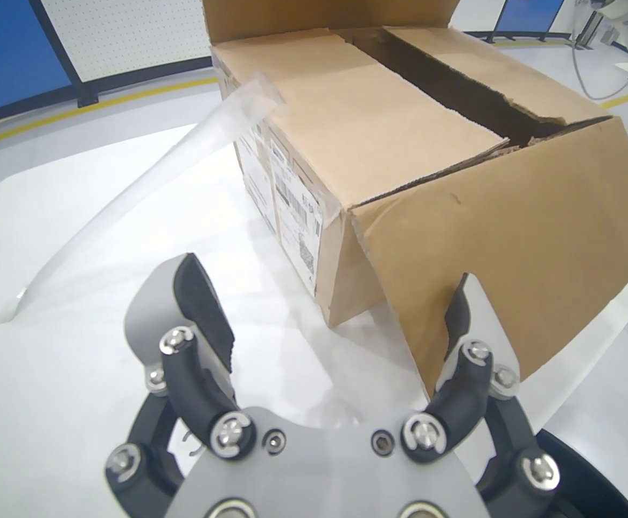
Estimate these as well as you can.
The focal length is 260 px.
What's the z-distance of the spot at pixel (x=121, y=48) from the camera? Roughly is fine.
=> 67 inches.
What is the distance between the camera and the spot at pixel (x=237, y=75)? Roughly is fine.
=> 8 inches.
Tell me which of the spot at pixel (x=217, y=208) and the spot at pixel (x=99, y=386) is more distant from the lens.
=> The spot at pixel (x=217, y=208).
